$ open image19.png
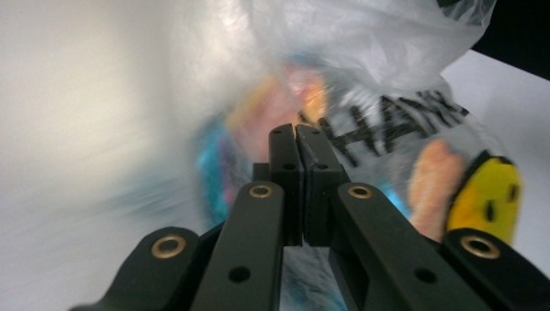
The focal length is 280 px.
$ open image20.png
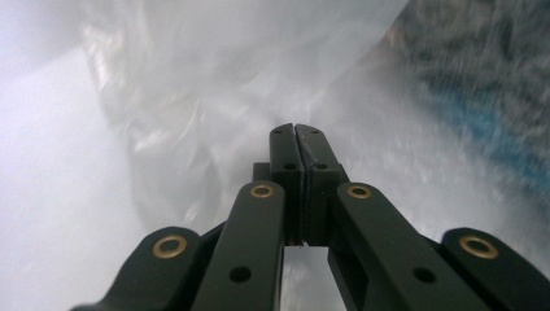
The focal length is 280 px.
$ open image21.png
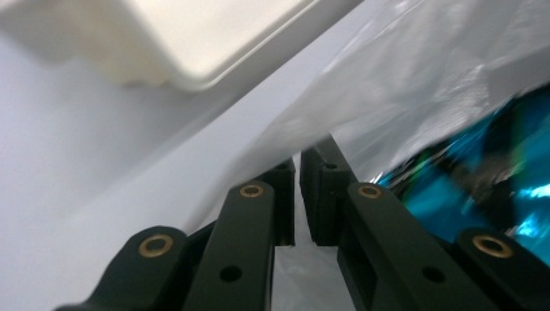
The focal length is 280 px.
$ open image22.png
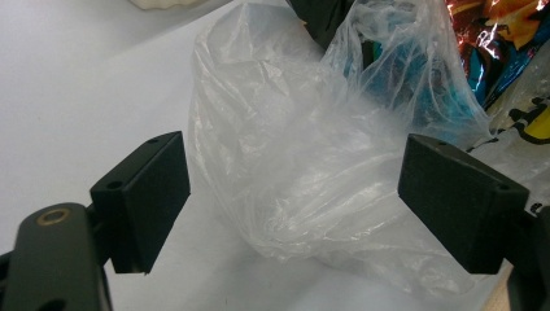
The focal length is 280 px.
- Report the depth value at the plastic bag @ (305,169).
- 0.163m
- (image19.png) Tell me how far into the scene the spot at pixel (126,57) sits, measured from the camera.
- 0.309m
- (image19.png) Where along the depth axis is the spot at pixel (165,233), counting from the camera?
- 0.065m
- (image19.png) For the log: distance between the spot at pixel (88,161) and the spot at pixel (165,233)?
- 0.216m
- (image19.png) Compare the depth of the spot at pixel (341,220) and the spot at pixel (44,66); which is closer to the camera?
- the spot at pixel (341,220)
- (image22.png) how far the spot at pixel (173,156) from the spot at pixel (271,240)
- 0.082m
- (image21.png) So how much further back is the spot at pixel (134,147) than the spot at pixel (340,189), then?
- 0.070m
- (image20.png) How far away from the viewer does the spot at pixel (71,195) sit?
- 0.109m
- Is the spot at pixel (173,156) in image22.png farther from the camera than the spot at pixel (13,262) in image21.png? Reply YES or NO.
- NO
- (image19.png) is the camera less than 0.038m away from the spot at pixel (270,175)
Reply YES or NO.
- NO
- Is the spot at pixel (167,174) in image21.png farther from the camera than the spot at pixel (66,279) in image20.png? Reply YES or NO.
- YES
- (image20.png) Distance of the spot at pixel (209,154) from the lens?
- 0.104m
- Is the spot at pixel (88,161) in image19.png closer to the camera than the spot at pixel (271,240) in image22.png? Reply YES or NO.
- NO
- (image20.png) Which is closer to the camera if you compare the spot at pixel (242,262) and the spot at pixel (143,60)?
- the spot at pixel (242,262)
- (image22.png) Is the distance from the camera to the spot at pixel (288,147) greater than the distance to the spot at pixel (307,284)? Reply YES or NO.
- YES
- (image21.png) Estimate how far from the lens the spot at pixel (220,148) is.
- 0.148m
